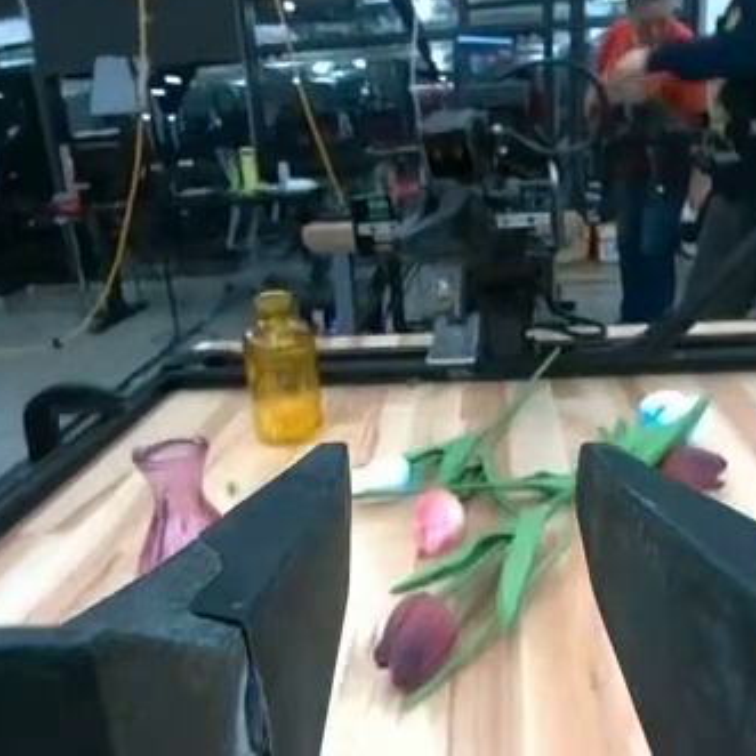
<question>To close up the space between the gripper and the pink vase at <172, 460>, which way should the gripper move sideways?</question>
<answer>left</answer>
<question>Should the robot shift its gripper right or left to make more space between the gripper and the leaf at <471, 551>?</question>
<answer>left</answer>
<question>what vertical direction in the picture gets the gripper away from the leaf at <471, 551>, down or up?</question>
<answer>up</answer>
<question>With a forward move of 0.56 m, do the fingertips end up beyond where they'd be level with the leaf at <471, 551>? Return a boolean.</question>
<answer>true</answer>
